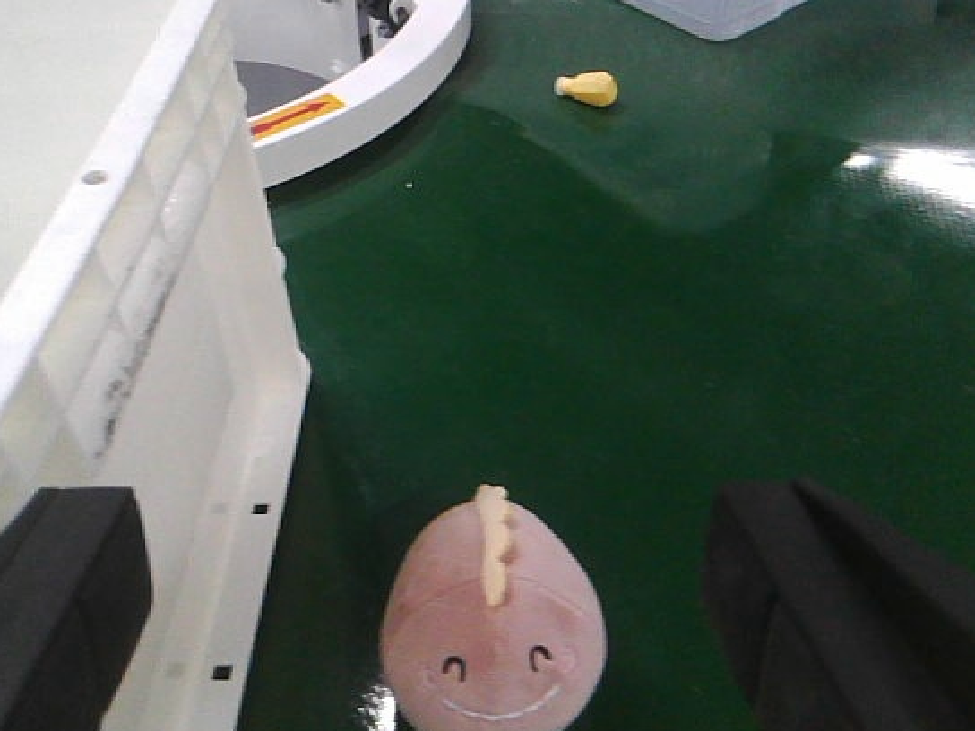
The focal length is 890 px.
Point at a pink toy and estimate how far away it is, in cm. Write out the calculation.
Location: (495, 631)
Edges: (407, 553), (573, 719)
Size in pixels = √((573 - 407)² + (719 - 553)²) = 235 px
True size ≈ 8.0 cm
Depth = focal length · true size / size in pixels = 890 · 8.0 / 235 = 30.3 cm
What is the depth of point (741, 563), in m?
0.105
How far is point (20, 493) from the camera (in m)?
0.192
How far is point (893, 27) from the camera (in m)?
0.701
